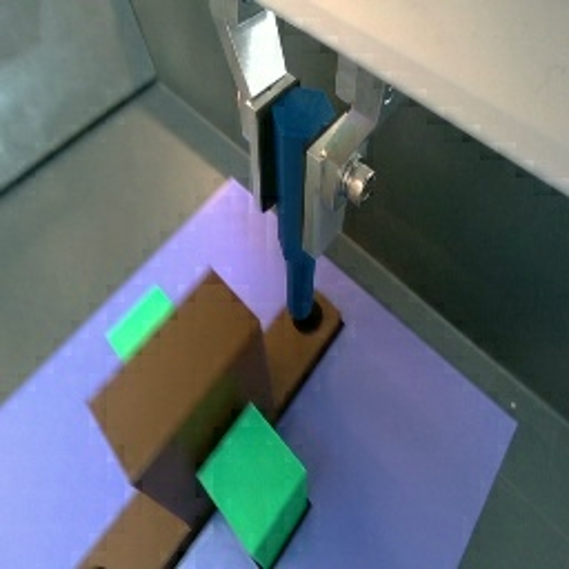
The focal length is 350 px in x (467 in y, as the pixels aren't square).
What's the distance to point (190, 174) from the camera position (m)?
Somewhere near 0.367 m.

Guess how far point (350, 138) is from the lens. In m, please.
Depth: 0.109 m.

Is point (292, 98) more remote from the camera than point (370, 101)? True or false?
true

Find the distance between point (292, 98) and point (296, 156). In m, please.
About 0.018 m.

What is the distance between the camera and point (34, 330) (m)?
Its depth is about 0.295 m.

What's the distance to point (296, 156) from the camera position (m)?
The camera is 0.124 m from point (296, 156).

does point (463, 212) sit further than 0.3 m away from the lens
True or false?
false

